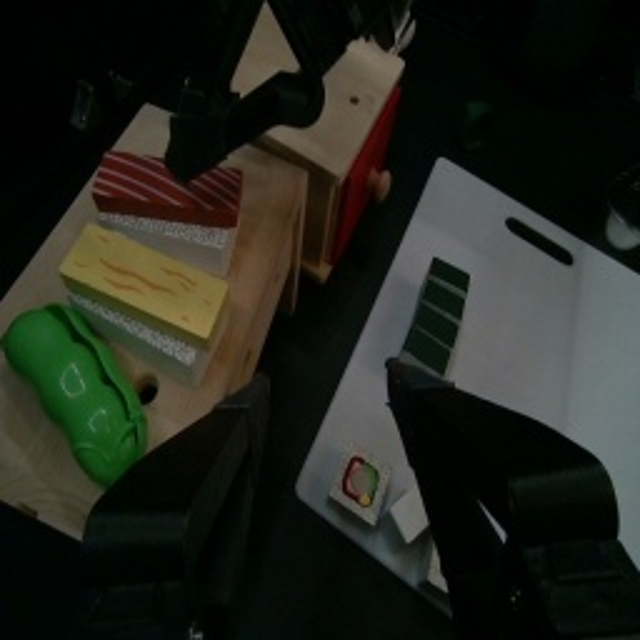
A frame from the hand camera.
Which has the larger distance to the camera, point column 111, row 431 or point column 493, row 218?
point column 493, row 218
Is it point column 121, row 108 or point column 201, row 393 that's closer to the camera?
point column 201, row 393
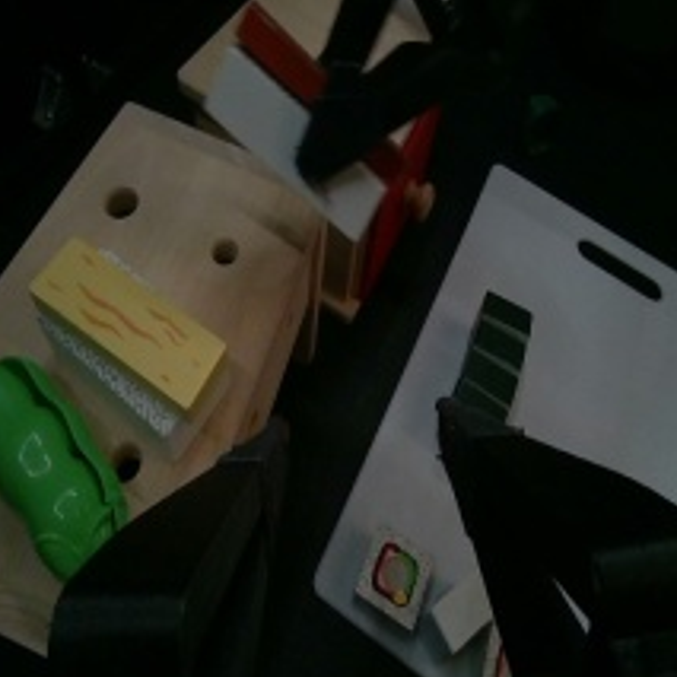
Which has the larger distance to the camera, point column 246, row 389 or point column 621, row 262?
point column 621, row 262
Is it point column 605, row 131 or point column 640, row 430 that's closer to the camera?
point column 640, row 430
